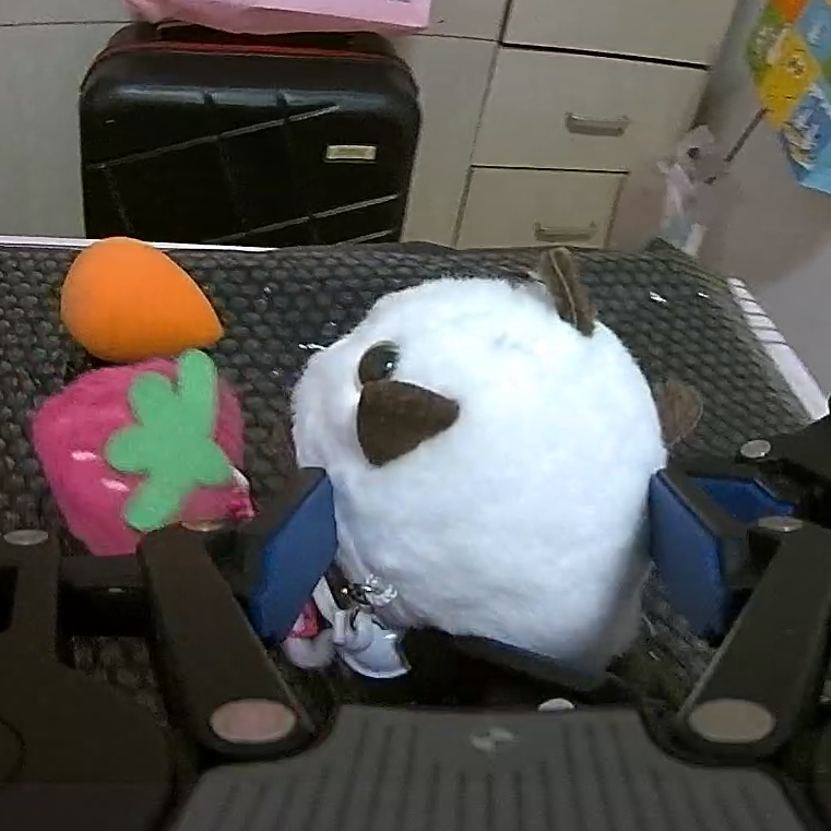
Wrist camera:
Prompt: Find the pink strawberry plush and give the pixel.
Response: x=139, y=463

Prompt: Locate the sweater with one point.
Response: I can't find the sweater in this picture.

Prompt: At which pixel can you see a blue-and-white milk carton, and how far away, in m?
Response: I can't find the blue-and-white milk carton in this picture.

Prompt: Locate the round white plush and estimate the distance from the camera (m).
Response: x=488, y=463, 0.139 m

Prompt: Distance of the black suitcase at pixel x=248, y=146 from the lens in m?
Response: About 0.763 m from the camera.

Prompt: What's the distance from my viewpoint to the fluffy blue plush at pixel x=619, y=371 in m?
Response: I can't answer that: there isn't a fluffy blue plush in the photo.

